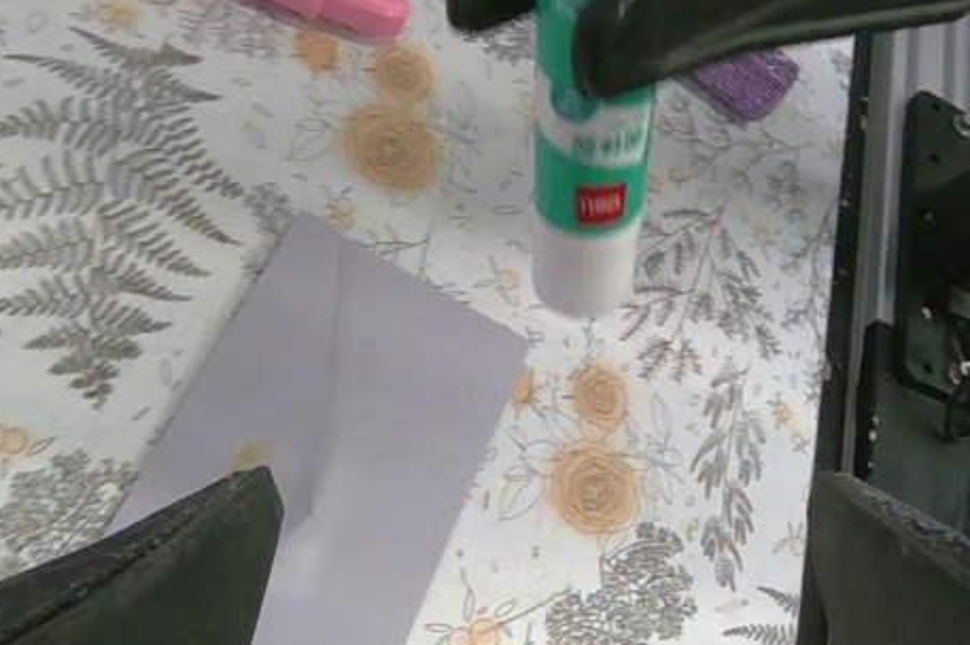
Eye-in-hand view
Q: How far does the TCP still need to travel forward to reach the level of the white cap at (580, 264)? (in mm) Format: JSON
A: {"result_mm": 35}
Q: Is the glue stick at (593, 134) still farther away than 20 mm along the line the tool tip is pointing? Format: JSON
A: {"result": true}
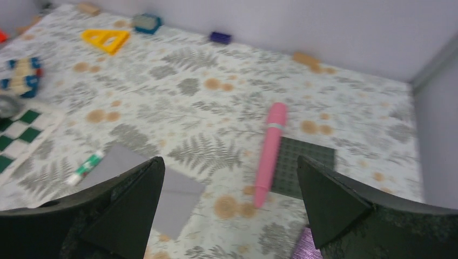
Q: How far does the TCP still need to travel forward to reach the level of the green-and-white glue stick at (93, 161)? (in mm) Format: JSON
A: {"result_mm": 174}
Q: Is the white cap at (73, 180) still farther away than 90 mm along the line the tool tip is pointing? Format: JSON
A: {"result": true}
